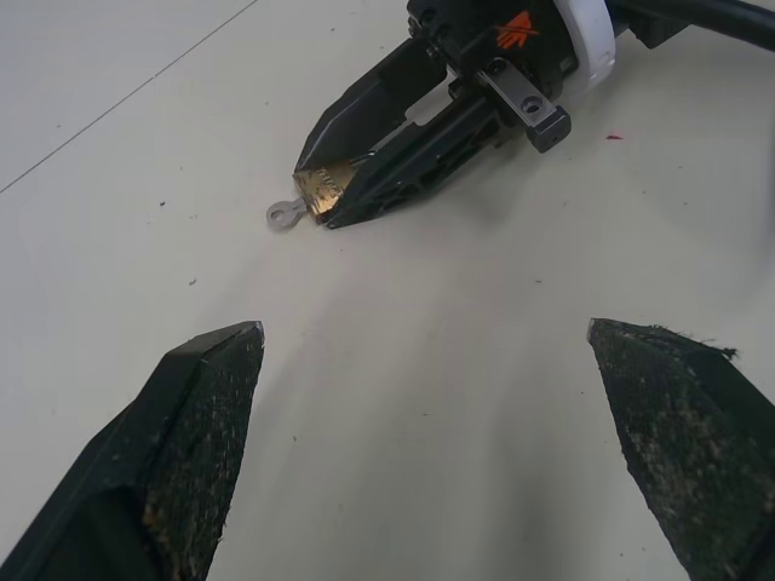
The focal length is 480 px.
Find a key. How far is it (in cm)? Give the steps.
Position in the image: (286, 213)
Opposite edges: (267, 218), (307, 213)
Size in pixels = √((307 - 267)² + (218 - 213)²) = 40 px
Physical size ≈ 1.7 cm
Distance from the camera = focal length × physical size / size in pixels = 480 × 1.7 / 40 = 20.4 cm
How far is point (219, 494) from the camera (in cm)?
7.7
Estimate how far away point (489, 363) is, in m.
0.16
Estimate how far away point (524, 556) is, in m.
0.13
